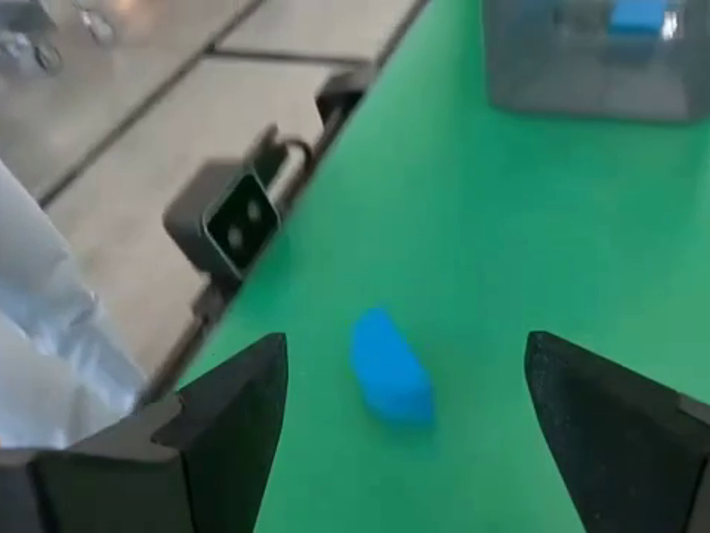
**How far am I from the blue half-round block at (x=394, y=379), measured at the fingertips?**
roughly 0.066 m

